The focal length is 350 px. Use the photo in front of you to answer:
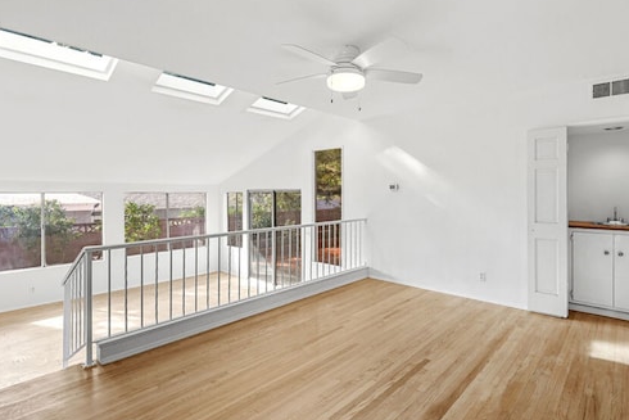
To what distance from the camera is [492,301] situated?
459cm

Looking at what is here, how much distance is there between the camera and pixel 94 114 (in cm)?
523

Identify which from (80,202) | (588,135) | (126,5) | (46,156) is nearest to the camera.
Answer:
(126,5)

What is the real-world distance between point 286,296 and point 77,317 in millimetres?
2295

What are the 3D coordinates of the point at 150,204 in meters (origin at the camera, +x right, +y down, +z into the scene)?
(-3.67, -0.14, 8.38)

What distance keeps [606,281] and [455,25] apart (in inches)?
137

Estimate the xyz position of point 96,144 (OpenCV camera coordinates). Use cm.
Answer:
(-349, -108, 600)

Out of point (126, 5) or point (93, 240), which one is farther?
point (93, 240)

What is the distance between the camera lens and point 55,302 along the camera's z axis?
23.7 ft

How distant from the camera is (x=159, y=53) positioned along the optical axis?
336cm

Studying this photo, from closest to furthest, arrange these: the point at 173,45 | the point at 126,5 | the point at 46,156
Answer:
1. the point at 126,5
2. the point at 173,45
3. the point at 46,156

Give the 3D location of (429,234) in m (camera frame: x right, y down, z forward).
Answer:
(1.75, 0.36, 5.24)

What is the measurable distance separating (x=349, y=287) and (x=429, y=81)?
127 inches

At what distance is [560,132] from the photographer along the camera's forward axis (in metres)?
3.85

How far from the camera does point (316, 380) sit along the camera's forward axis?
285cm

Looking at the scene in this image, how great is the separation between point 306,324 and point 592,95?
4.14 m

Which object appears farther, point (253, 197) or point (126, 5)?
point (253, 197)

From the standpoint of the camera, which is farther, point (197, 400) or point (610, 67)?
point (610, 67)

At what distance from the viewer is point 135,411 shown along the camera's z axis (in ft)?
8.32

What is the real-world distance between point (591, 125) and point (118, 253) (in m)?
8.56

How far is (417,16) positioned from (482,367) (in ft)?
9.42

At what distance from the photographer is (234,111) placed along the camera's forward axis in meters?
6.13

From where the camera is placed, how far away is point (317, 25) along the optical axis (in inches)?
107
